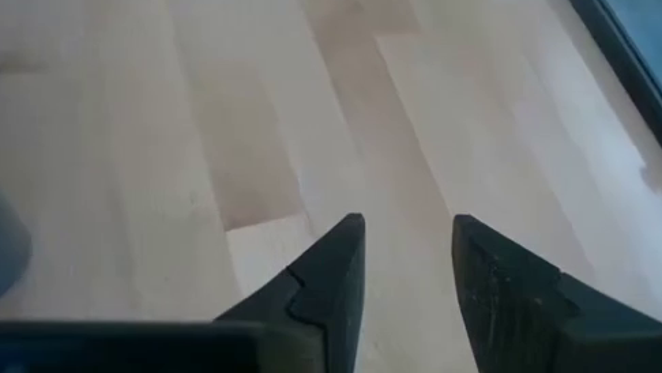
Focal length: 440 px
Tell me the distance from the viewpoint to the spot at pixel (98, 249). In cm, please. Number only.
22.6
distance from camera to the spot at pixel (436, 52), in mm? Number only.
348
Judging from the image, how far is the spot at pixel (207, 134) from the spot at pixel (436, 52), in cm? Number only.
19.4
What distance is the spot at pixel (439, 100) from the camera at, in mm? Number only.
328
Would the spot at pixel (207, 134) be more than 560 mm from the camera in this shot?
no
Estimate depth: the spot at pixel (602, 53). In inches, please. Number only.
16.3
